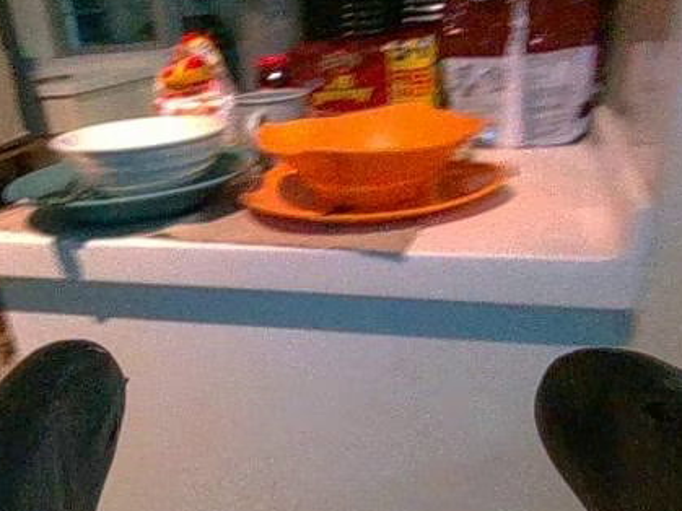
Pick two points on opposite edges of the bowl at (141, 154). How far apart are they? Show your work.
True size ≈ 13.1 cm
Endpoints: (70, 165), (223, 143)
Apparent size = √((223 - 70)² + (165 - 143)²) = 155 px
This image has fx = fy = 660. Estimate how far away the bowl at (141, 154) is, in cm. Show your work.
Distance = focal length · true size / apparent size = 660 · 13.1 / 155 = 55.8 cm
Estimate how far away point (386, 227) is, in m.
0.49
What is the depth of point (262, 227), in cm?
51.9
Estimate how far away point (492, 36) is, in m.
0.68
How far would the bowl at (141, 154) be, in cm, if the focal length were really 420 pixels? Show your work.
Distance = focal length · true size / apparent size = 420 · 13.1 / 155 = 35.5 cm
